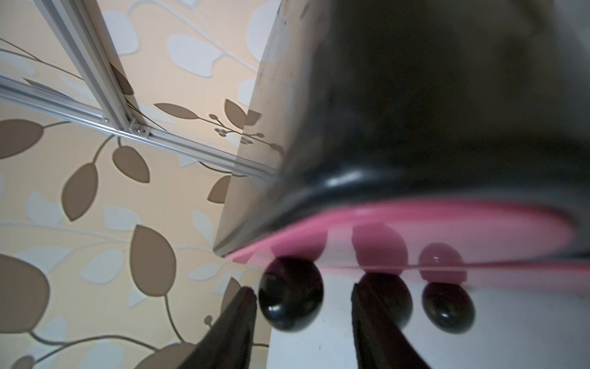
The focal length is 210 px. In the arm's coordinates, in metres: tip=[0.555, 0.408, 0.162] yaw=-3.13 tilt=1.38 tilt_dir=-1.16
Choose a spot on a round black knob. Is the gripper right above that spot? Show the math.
Round black knob: at (292, 286)
Spot straight below the gripper: (397, 310)
Offset right in the picture ≈ 0.009 m (measured parallel to the ground, though from here the point appears left of the landing spot)
Offset up in the picture ≈ 0.002 m
Picture right, in the arm's axes = (cos(yaw), sin(yaw)) = (cos(-3.13), sin(-3.13)) = (-1.000, -0.012)
Picture up, in the arm's axes = (-sin(yaw), cos(yaw)) = (0.012, -1.000)
Move = offset right * picture right + offset up * picture up = 0.009 * (-1.000, -0.012) + 0.002 * (0.012, -1.000) = (-0.009, -0.002) m
Target = tip + move = (0.555, 0.408) + (-0.009, -0.002) = (0.546, 0.406) m
Distance to move = sqrt((-0.009)^2 + (-0.002)^2) = 0.009 m
Lined up (within 0.02 m)? 0.009 < 0.02, so yes
